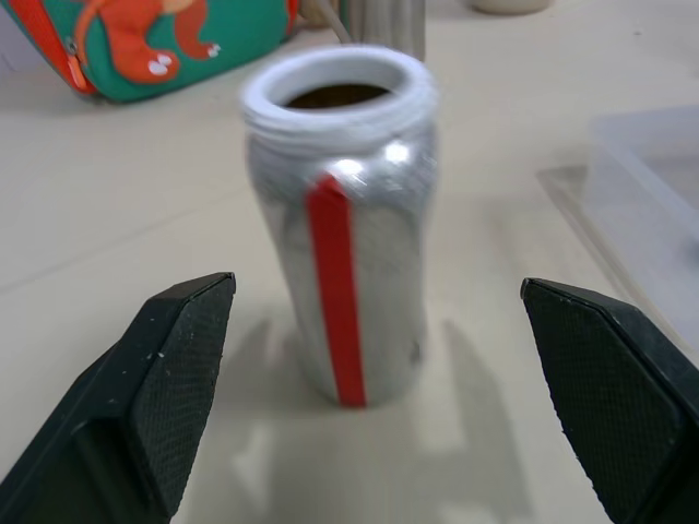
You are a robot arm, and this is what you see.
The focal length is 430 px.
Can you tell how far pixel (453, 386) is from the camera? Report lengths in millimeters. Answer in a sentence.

From the lens, pixel (453, 386) is about 152 millimeters away.

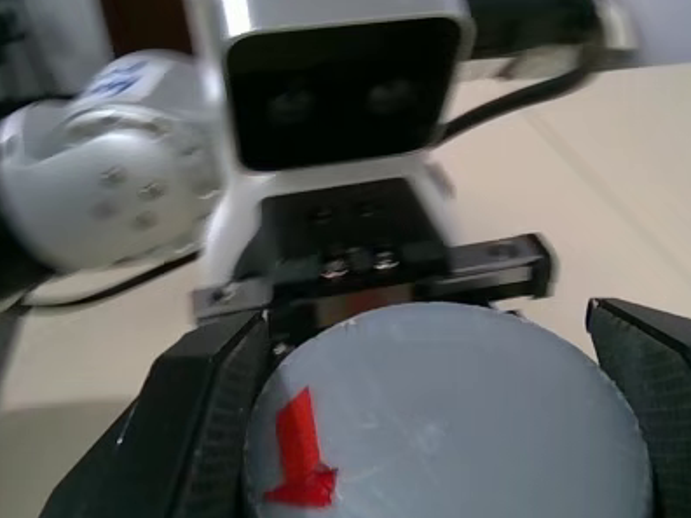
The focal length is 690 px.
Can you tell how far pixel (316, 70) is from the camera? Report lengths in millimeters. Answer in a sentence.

From the lens, pixel (316, 70) is about 118 millimeters away.

